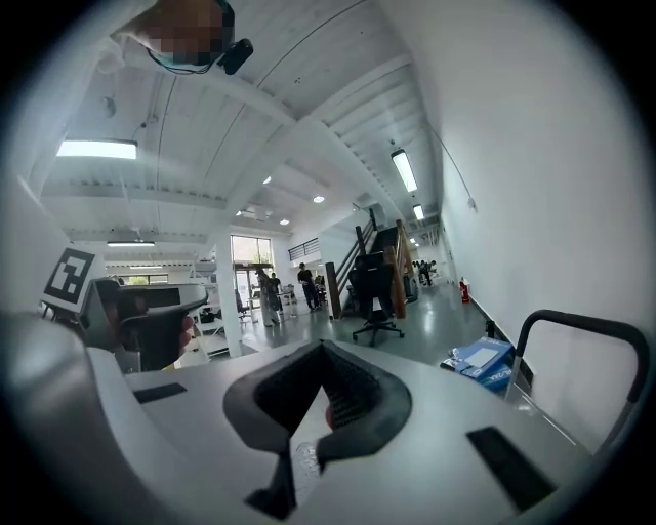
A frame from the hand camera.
Estimate depth: the surface at (296, 175). I need it in m.

I'd say 3.67m.

Can you see a chair?

Yes

Depth estimate for the surface at (270, 231), please. I need it in m.

Approximately 5.83m.

